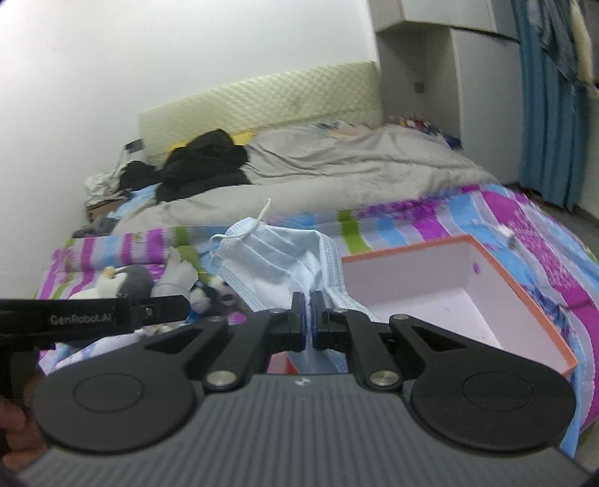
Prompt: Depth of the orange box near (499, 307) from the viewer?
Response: approx. 0.328 metres

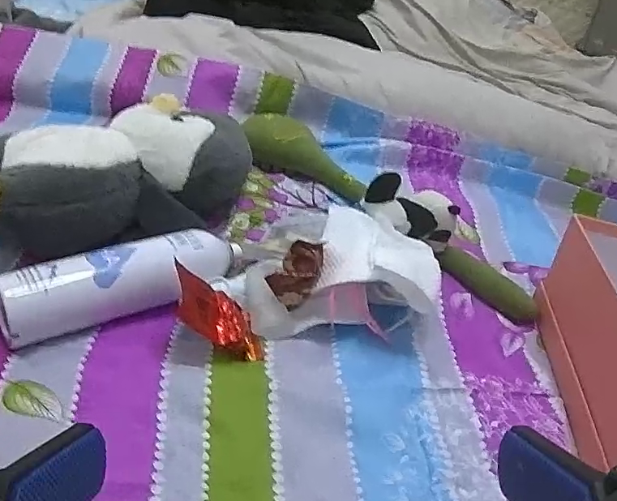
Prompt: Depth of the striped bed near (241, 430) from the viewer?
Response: approx. 0.416 metres

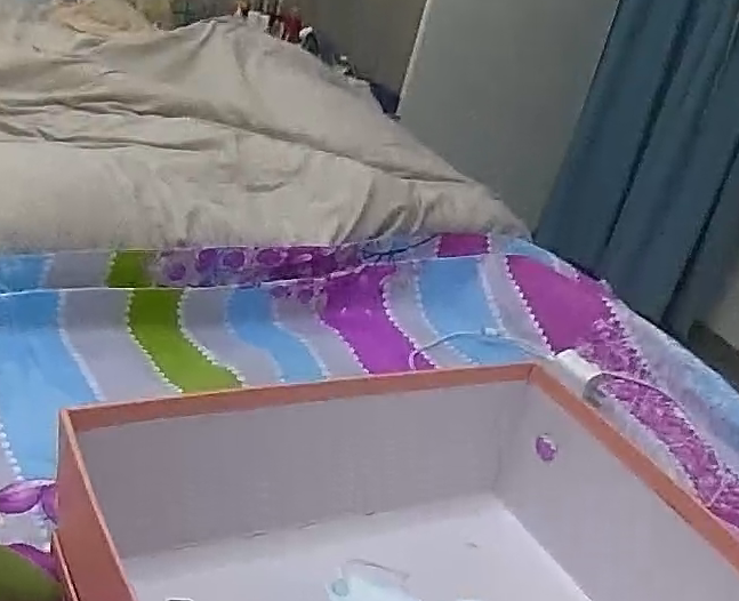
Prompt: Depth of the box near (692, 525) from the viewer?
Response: approx. 0.476 metres

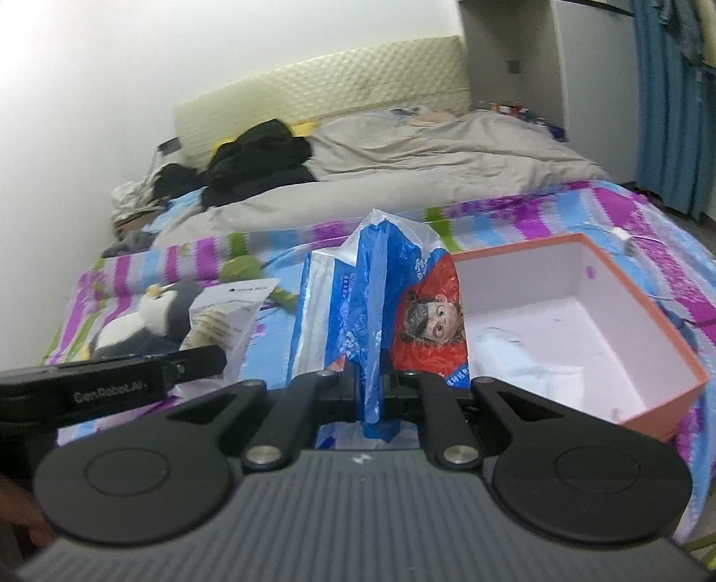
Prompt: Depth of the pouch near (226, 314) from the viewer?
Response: approx. 0.202 metres

